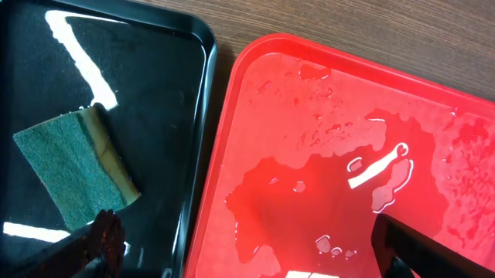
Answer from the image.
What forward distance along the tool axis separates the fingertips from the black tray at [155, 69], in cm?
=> 16.1cm.
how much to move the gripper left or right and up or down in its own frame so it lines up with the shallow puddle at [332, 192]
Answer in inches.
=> Right: 3.8in and down: 4.1in.
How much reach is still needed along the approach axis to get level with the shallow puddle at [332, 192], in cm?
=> 15.3cm.
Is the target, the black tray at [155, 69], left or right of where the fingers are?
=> Left.
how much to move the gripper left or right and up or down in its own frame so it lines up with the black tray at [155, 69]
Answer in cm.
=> Left: 8.3cm and up: 2.9cm.
